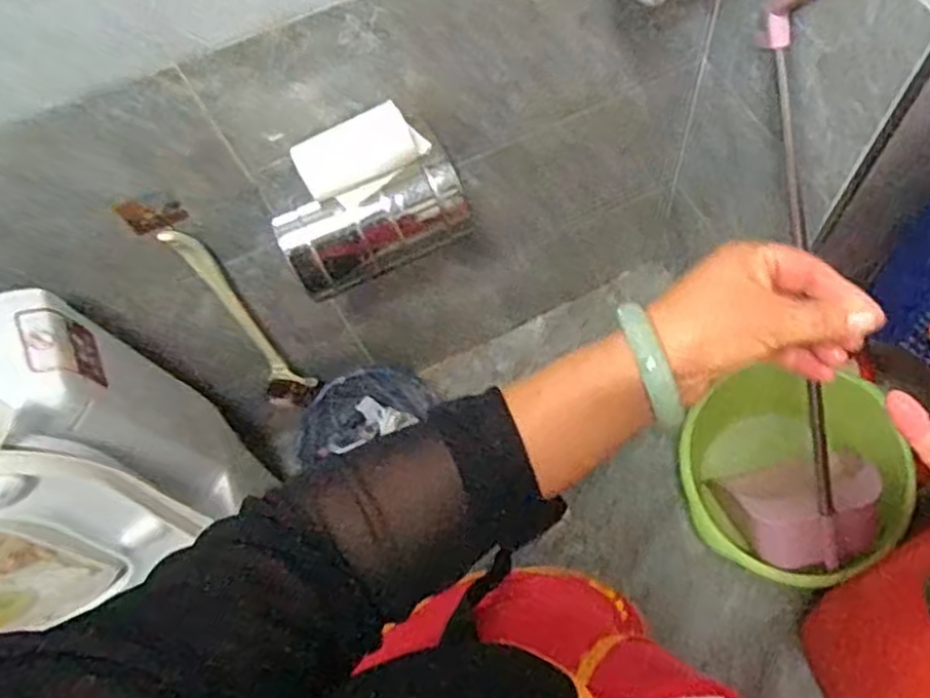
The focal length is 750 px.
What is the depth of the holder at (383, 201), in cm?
82.9
